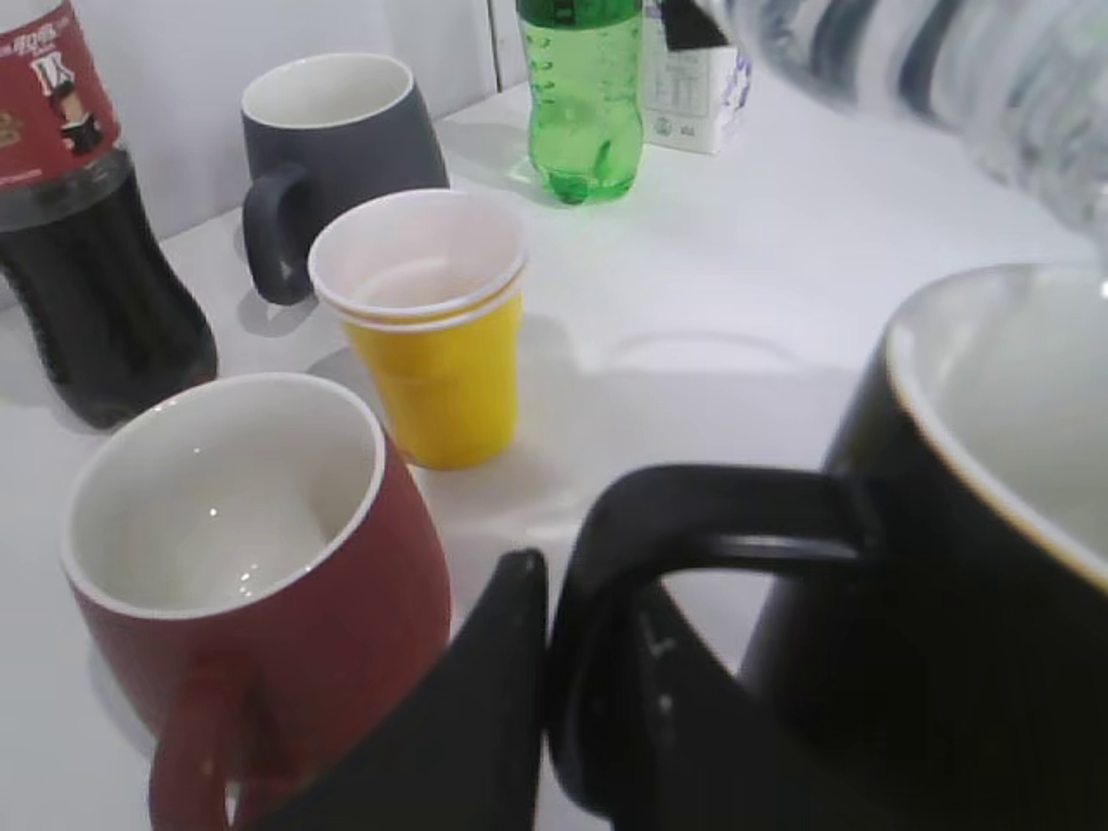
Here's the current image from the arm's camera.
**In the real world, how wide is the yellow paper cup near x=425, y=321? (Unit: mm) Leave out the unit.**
57

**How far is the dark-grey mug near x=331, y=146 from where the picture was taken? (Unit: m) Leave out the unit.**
0.350

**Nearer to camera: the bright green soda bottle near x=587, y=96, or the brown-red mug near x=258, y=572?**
brown-red mug

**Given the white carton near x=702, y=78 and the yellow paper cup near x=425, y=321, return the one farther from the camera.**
white carton

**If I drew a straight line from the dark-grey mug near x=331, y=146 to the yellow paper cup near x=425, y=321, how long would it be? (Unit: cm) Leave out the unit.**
13.0

